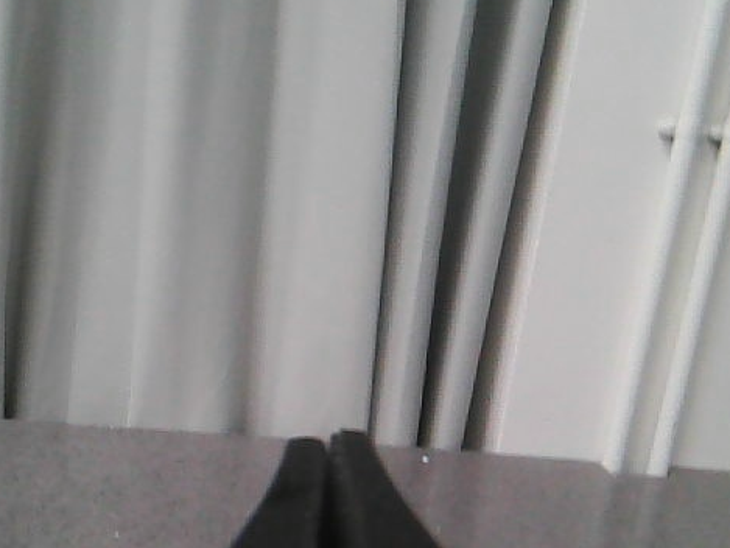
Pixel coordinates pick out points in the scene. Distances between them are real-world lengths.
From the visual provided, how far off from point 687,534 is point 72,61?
671mm

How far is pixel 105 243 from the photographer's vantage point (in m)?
0.706

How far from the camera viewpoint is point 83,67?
668 millimetres

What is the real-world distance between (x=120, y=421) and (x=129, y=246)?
170 mm

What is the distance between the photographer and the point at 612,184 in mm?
733

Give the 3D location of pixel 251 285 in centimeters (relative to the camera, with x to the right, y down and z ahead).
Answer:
(-10.9, 1.1, 72.6)

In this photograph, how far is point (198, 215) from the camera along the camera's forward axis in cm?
69.0

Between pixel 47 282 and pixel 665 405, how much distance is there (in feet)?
2.018

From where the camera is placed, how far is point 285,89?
69.9 cm

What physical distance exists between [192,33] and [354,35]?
141 millimetres

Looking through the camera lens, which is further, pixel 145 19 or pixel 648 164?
pixel 648 164

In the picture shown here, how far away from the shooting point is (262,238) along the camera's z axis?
722 millimetres

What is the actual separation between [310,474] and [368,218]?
24.09 inches

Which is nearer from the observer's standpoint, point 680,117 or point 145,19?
point 145,19

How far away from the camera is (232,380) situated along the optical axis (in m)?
0.733

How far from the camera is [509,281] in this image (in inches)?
29.72

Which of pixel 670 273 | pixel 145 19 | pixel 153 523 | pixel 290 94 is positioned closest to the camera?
pixel 153 523

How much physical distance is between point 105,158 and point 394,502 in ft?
2.162

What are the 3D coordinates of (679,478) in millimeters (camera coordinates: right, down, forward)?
(315, 206, 782)

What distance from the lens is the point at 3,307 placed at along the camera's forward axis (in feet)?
2.250

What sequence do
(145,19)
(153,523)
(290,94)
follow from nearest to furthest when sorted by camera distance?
(153,523), (145,19), (290,94)

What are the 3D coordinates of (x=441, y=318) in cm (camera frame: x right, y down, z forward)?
(7.6, 4.4, 76.1)

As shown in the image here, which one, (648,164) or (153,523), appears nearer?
(153,523)
